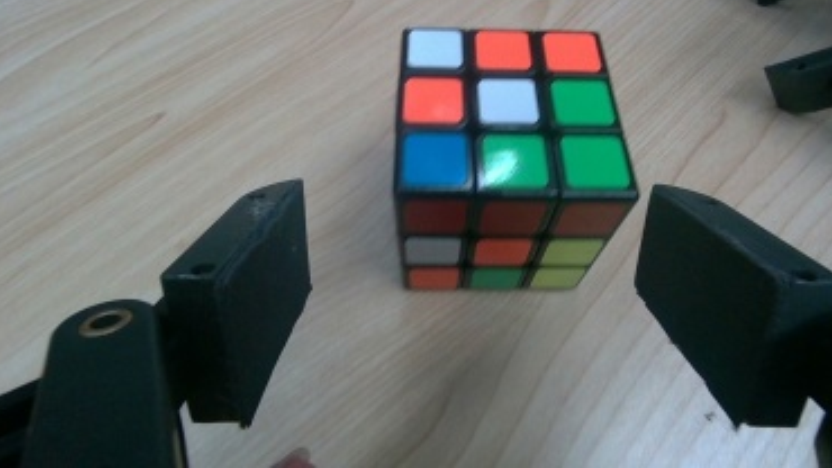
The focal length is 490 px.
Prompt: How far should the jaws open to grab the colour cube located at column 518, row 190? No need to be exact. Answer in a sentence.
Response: That'd be about 0.05 m.

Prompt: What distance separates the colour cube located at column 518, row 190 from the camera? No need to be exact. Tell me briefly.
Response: Somewhere near 0.11 m.

